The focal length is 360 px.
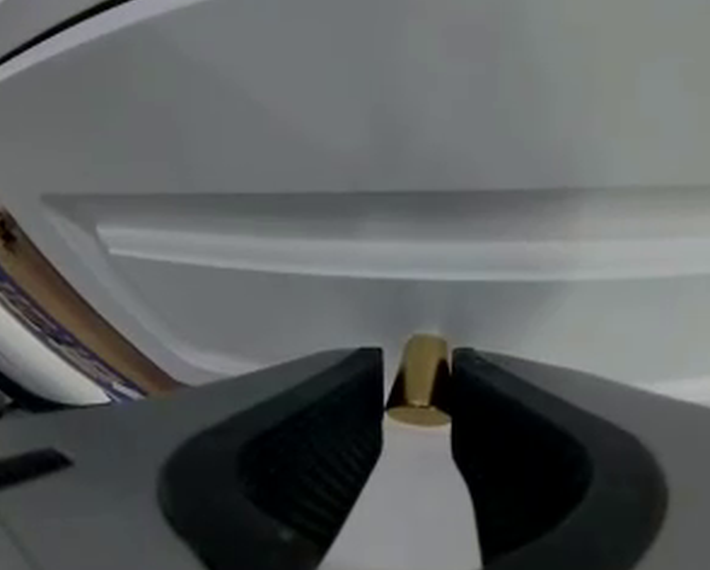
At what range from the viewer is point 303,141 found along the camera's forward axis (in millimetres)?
83

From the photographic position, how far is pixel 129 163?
0.105 metres

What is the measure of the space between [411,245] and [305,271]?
0.118 ft

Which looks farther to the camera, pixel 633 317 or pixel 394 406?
pixel 394 406

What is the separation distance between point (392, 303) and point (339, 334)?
0.029 meters

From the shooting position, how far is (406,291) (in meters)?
0.111

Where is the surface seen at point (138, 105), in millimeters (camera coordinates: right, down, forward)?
(-62, -46, 88)

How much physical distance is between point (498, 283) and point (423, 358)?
0.036 meters

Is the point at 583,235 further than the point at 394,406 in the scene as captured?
No

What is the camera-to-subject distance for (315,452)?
0.284ft

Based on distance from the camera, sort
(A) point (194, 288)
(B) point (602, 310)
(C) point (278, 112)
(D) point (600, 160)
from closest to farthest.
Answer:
(D) point (600, 160)
(C) point (278, 112)
(B) point (602, 310)
(A) point (194, 288)

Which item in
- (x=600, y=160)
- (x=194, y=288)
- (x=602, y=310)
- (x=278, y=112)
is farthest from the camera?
(x=194, y=288)

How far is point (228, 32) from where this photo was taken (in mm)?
66

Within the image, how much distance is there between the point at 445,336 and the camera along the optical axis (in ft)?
0.401

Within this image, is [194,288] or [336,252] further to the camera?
[194,288]

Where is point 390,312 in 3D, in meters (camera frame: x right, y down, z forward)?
(0.011, 0.009, 0.120)

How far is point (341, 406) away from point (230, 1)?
96 millimetres

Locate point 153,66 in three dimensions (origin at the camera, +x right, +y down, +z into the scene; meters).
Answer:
(-0.054, -0.051, 0.077)

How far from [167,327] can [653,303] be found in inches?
7.57

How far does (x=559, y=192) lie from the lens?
7.7 centimetres

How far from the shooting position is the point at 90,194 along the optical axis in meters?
0.126

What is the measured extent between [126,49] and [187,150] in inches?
1.44

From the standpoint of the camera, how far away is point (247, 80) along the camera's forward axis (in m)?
0.074
